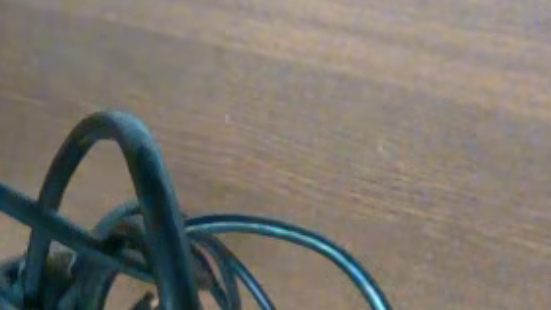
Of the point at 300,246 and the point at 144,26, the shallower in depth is the point at 300,246.
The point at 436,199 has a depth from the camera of 17in.
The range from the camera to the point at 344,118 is 18in.
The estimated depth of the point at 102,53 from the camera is 20in.
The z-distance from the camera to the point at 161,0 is 21in.
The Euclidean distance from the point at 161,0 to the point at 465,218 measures 11in.
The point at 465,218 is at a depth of 17in.
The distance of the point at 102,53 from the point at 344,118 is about 8in.
